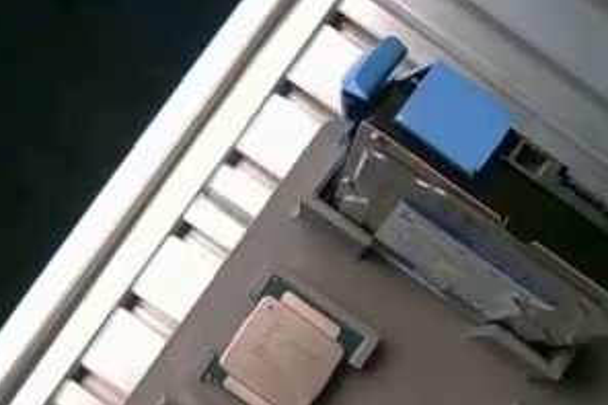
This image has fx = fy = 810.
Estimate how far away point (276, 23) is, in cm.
37.7
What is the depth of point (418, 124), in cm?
21.0
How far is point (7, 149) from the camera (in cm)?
117.9
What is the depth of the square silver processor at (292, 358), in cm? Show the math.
Real span ~ 4.5 cm
Edge pixels: (243, 323), (328, 384)
Apparent span = sqrt((328 - 243)**2 + (384 - 323)**2) = 105 px
Depth = focal length * real span / apparent span = 810 * 4.5 / 105 = 34.7 cm
